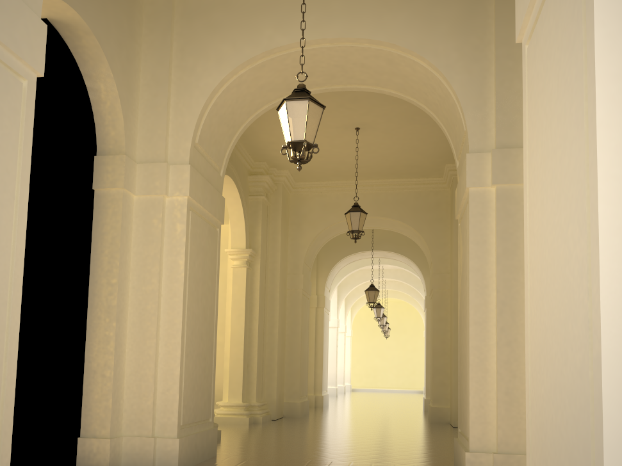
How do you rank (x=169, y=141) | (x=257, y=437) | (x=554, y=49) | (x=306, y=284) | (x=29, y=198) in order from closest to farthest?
(x=554, y=49) < (x=29, y=198) < (x=169, y=141) < (x=257, y=437) < (x=306, y=284)

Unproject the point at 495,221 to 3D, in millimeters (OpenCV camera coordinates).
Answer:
(2200, -123, 6804)

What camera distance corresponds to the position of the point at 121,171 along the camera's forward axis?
731 cm

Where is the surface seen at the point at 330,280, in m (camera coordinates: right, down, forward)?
(0.75, 1.80, 21.07)

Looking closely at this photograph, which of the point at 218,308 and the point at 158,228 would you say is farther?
the point at 218,308

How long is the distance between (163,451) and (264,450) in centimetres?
239

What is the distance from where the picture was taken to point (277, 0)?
8023 millimetres

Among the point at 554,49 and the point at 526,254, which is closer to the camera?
the point at 554,49

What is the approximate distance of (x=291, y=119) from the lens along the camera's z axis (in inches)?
224

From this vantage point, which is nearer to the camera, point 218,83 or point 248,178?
point 218,83

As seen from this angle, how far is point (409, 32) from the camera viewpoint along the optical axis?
24.9 feet

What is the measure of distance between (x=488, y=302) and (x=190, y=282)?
384 centimetres

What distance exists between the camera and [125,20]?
7.65 meters

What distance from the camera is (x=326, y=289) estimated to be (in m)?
20.5

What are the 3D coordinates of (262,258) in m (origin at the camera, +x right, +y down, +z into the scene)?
(-1.24, 0.66, 14.53)

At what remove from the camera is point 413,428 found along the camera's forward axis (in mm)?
12724

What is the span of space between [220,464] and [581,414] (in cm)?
602

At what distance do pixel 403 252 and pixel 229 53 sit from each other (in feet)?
43.3

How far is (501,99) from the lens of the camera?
7.08 metres

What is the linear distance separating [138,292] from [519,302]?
474 cm

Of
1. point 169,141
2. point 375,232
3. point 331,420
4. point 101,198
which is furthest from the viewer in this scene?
point 375,232

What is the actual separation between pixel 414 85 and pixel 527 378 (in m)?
5.70

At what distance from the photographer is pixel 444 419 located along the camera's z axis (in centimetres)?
1419
